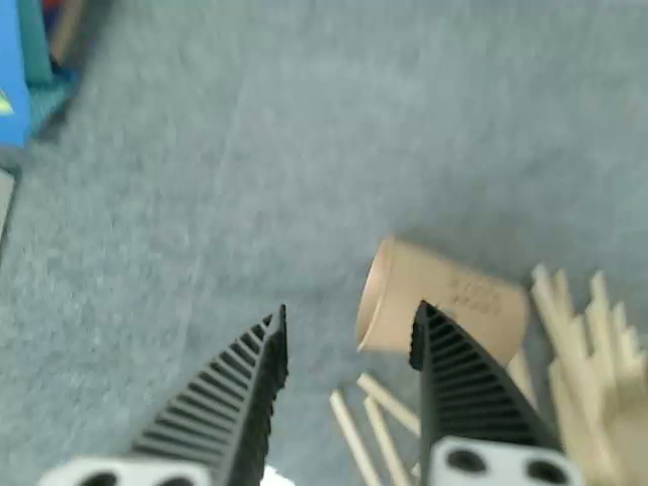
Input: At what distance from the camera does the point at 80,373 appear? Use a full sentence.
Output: The point at 80,373 has a depth from the camera of 0.326 metres.
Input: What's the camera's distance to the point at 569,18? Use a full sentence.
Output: Seen from the camera, the point at 569,18 lies at a depth of 0.381 metres.
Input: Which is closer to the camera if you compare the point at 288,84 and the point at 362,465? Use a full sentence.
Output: Comparing the point at 288,84 and the point at 362,465, the smaller distance from the camera belongs to the point at 362,465.
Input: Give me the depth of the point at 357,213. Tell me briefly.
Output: The camera depth at the point at 357,213 is 0.344 metres.
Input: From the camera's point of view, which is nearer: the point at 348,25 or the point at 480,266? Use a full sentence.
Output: Between the point at 348,25 and the point at 480,266, the lens is nearest to the point at 480,266.
